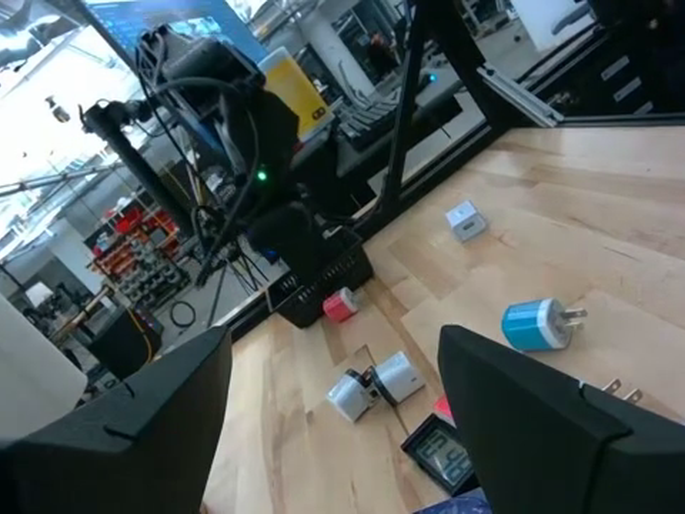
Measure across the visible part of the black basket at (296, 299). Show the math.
Real size ≈ 13.9 cm
Edges: (280, 313), (361, 248)
Apparent size = √((361 - 280)² + (313 - 248)²) = 104 px
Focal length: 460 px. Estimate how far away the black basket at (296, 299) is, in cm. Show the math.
Distance from the camera = focal length × real size / apparent size = 460 × 13.9 / 104 = 61.5 cm
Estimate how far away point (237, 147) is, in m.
0.437
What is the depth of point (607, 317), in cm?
30.7
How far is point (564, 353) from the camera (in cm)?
30.8
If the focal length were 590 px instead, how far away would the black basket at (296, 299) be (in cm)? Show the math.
Distance from the camera = focal length × real size / apparent size = 590 × 13.9 / 104 = 78.9 cm
